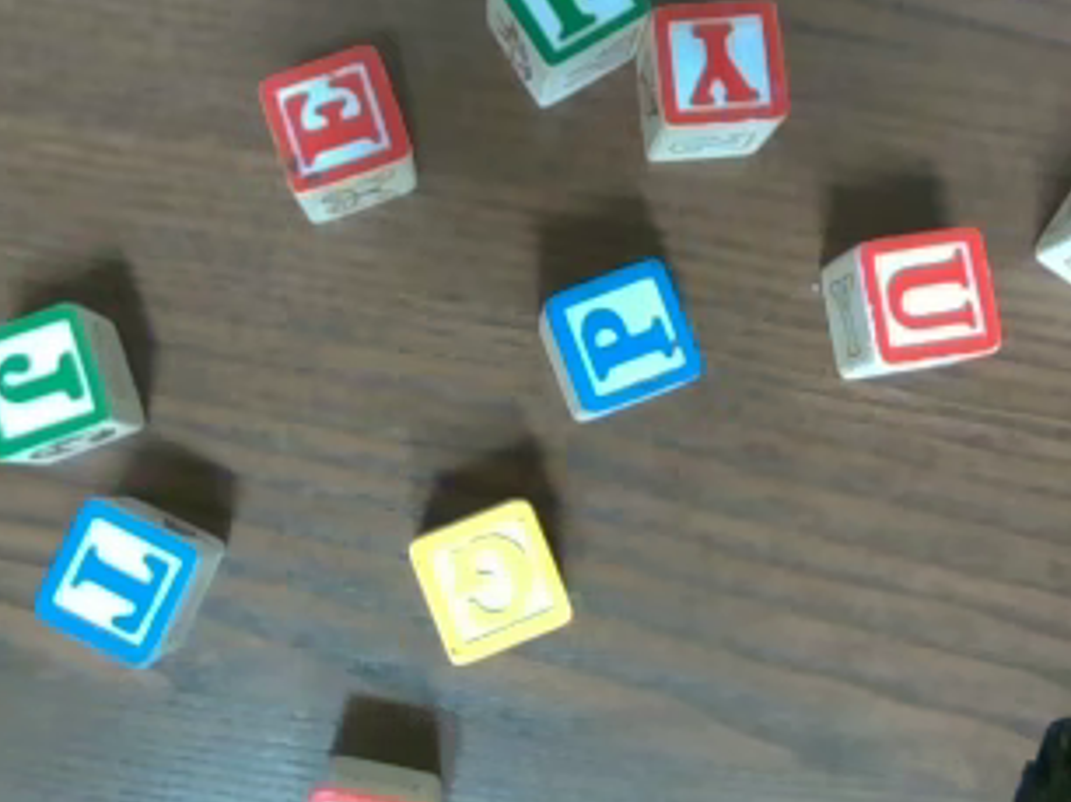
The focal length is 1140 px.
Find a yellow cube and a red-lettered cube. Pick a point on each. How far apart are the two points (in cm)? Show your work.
Yellow cube: pixel (481, 558), depth ≈ 26.2 cm
Red-lettered cube: pixel (327, 99), depth ≈ 27.2 cm
Offset across the image ≈ 11.4 cm
Depth offset = 27.2 - 26.2 = 1.0 cm
Distance = sqrt(offset across the image^2 + depth offset^2) = sqrt(11.4^2 + 1.0^2) = 11.4 cm
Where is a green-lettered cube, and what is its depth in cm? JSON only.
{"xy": [47, 362], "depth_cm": 26.6}
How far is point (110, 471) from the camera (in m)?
0.294
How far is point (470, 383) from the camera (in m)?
0.296
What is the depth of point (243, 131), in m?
0.302
